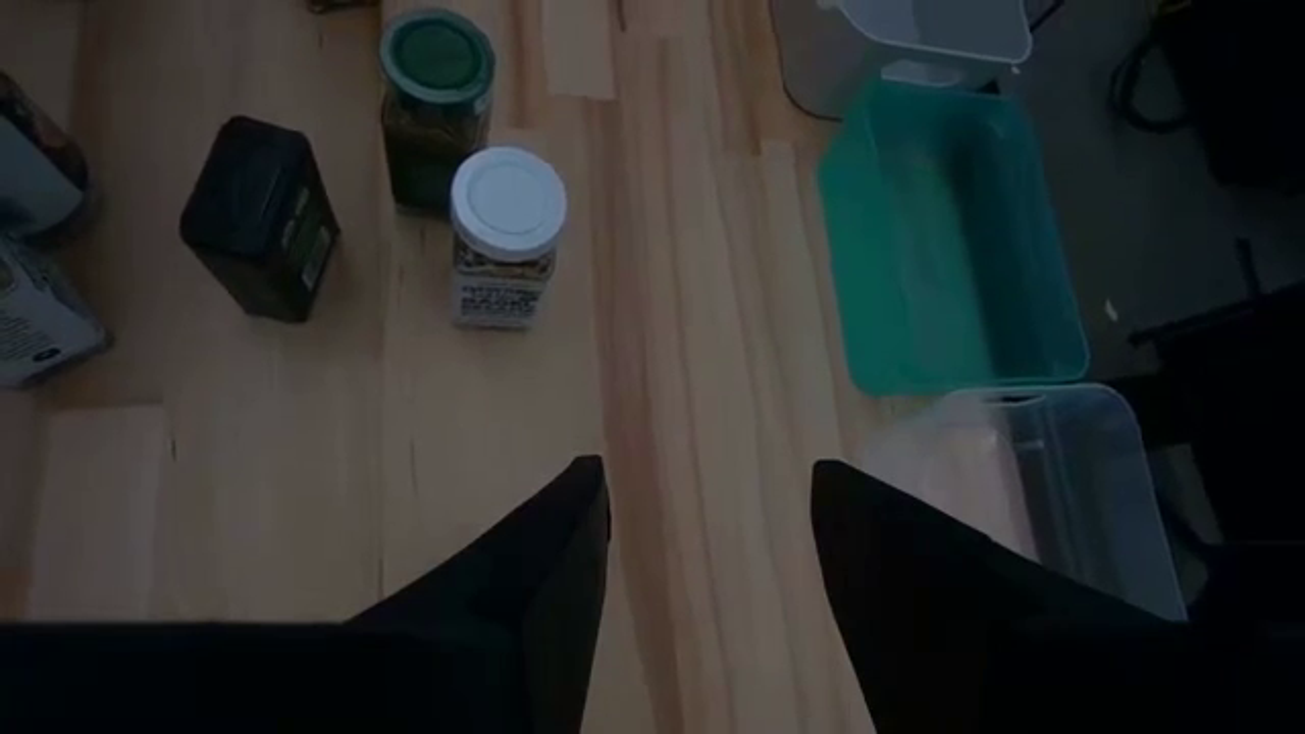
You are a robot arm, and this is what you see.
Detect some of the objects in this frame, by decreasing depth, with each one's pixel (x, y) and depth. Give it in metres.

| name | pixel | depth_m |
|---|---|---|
| teal plastic bin | [949, 266] | 0.459 |
| white plastic bin | [1059, 478] | 0.408 |
| white plastic bin | [828, 47] | 0.404 |
| green-lidded glass jar | [439, 68] | 0.263 |
| white-lidded spice jar | [508, 206] | 0.257 |
| black spice tin | [259, 217] | 0.252 |

